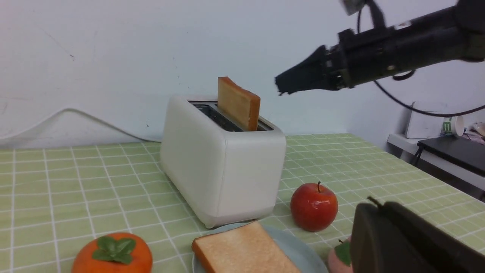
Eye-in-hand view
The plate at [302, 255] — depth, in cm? 51 cm
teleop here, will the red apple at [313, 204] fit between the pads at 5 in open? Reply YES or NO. YES
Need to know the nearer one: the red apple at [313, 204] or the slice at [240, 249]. The slice
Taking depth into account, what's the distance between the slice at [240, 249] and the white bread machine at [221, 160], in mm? 121 mm
